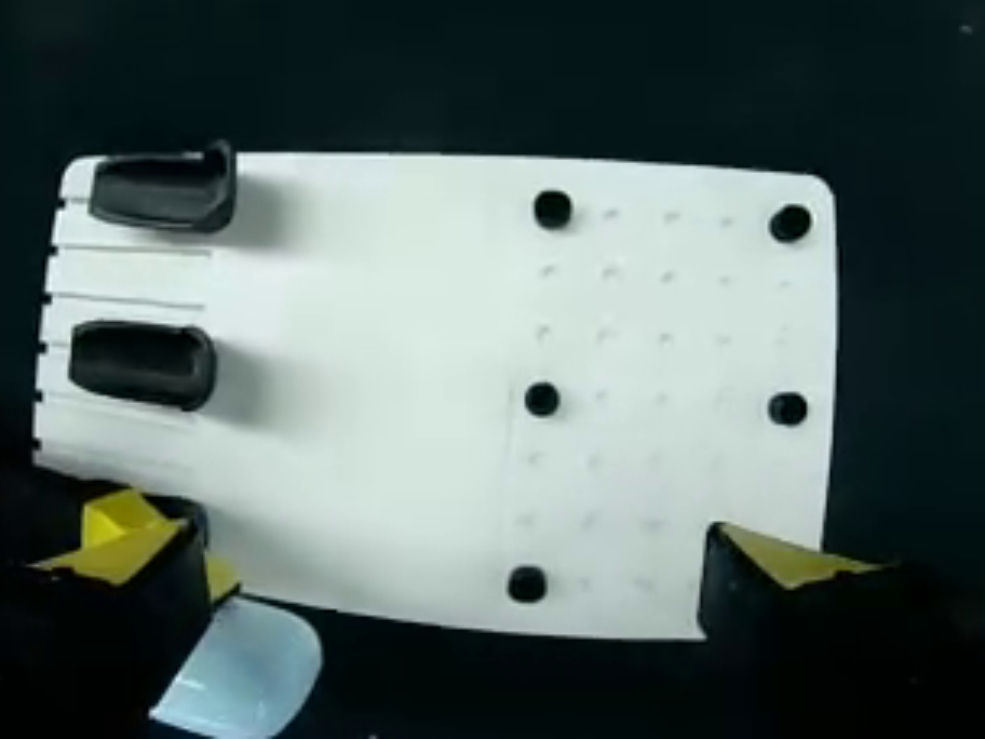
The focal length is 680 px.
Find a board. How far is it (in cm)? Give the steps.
Pixel: (652, 312)
Endpoints: (423, 625), (444, 155)
Size in pixels = sqrt((444 - 423)^2 + (625 - 155)^2) = 470 px
True size ≈ 16.0 cm
Distance = focal length * true size / size in pixels = 680 * 16.0 / 470 = 23.1 cm
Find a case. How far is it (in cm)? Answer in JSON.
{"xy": [241, 679], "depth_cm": 12.3}
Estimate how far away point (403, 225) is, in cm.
22.9
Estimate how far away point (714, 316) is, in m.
0.210
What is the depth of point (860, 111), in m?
0.221
